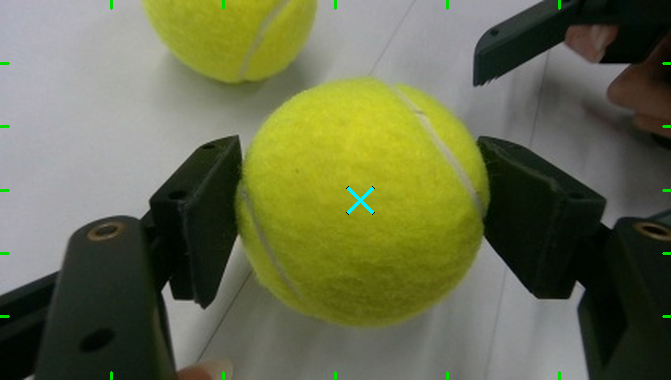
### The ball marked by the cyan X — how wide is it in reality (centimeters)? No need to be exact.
about 6 centimetres

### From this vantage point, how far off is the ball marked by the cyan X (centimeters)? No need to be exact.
about 7 centimetres

